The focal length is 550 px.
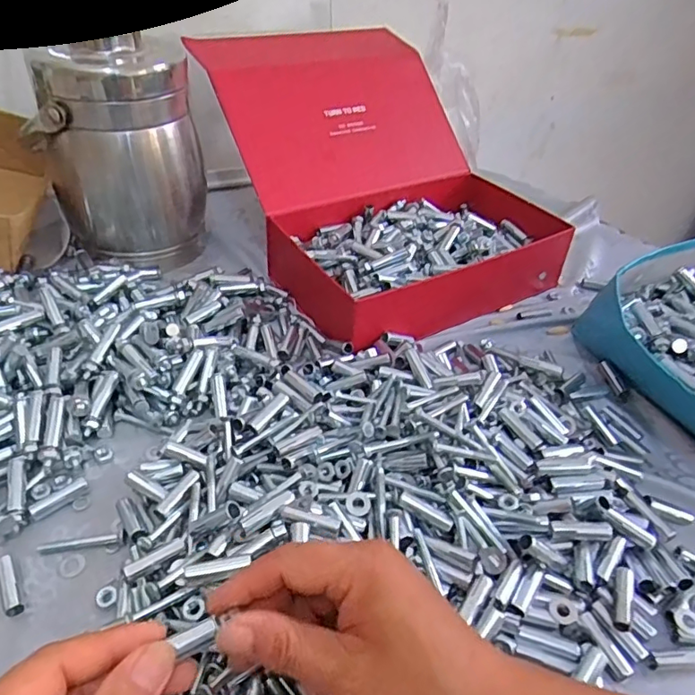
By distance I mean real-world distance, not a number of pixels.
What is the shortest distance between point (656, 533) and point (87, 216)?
23.68 inches

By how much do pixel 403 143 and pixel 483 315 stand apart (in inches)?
9.77

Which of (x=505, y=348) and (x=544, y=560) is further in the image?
(x=505, y=348)

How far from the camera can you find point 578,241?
0.756 metres

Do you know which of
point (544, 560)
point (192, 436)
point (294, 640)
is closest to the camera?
point (294, 640)

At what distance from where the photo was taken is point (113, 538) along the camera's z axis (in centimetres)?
37.4

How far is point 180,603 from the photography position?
31.9 cm

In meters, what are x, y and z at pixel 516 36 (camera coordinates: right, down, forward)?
(0.335, -0.618, 1.087)

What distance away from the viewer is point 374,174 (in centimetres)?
66.4

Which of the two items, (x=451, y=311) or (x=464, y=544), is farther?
(x=451, y=311)

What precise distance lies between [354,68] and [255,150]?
0.681 feet

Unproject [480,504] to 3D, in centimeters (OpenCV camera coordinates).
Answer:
(9.3, 11.0, 38.5)

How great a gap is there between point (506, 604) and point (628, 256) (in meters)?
0.526

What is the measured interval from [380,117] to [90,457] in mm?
511

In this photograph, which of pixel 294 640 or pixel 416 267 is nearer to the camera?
pixel 294 640

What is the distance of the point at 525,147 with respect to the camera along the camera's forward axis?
1.249 m

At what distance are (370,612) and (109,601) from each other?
193mm

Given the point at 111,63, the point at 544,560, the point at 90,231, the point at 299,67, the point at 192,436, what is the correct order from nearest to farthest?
the point at 544,560, the point at 192,436, the point at 111,63, the point at 90,231, the point at 299,67

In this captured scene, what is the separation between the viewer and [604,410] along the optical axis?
19.54 inches

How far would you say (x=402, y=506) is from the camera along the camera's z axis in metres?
0.376

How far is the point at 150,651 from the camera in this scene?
0.772ft

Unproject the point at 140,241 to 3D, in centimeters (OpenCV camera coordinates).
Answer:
(-23.3, -11.9, 61.6)

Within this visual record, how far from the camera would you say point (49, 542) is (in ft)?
1.226
